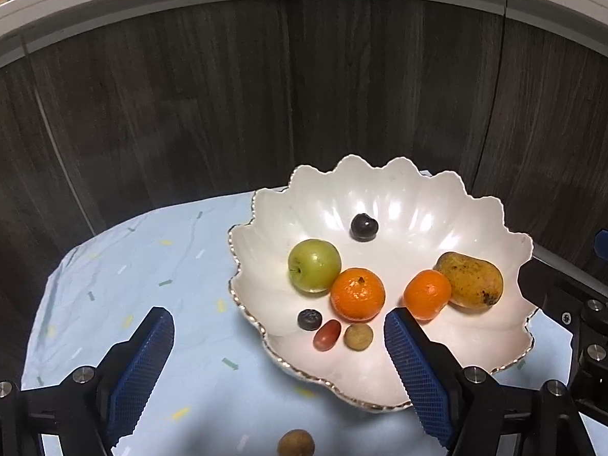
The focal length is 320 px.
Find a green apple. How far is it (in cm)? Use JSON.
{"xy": [315, 265], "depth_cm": 26.8}
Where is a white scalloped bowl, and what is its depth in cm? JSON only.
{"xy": [385, 196], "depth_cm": 35.3}
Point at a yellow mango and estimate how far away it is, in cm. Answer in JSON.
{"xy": [469, 280], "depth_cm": 24.1}
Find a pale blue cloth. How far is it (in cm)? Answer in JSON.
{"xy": [180, 248], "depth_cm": 35.8}
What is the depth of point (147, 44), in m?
0.359
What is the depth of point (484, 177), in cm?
40.0
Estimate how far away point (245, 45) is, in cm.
47.5
